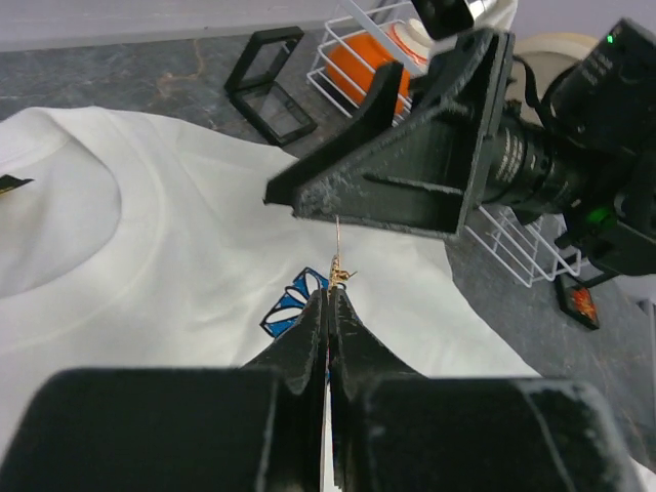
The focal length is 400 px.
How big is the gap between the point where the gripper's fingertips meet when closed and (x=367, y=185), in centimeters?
6.3

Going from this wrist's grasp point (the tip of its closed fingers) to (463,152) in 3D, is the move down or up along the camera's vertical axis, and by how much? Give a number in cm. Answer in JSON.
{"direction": "up", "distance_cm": 6.4}

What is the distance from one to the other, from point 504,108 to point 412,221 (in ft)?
0.32

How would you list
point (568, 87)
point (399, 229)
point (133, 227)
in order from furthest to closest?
point (133, 227), point (568, 87), point (399, 229)

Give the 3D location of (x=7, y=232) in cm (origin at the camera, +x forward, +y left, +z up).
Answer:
(22.7, 18.6, 0.9)

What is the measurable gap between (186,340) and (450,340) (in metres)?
0.24

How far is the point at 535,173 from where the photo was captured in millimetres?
240

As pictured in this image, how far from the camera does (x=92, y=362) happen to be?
21.6cm

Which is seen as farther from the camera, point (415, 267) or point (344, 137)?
point (415, 267)

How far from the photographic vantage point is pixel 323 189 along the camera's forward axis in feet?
0.59

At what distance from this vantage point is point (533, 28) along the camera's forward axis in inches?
25.12

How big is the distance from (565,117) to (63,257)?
0.31 meters

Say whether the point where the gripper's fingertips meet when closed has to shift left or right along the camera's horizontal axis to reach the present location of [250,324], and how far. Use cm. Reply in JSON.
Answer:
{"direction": "left", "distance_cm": 5.6}

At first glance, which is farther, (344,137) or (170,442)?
(344,137)

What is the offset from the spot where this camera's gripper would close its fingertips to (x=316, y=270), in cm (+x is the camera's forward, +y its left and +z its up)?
(18.4, 1.3, 0.0)

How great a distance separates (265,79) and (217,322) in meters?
0.27

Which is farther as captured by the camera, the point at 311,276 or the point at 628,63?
the point at 311,276

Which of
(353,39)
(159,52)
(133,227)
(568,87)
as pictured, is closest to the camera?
(568,87)

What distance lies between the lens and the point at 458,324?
398 millimetres

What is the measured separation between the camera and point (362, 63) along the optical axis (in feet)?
1.38

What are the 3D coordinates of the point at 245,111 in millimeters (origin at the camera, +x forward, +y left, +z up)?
(391, 86, 134)

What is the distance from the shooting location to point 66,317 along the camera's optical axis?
0.722 ft

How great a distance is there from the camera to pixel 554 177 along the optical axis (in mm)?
245

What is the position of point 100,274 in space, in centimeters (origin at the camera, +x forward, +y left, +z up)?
(24.1, 14.1, -1.6)

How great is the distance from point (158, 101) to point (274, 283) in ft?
0.63

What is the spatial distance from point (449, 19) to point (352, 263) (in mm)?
200

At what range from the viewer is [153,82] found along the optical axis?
1.157ft
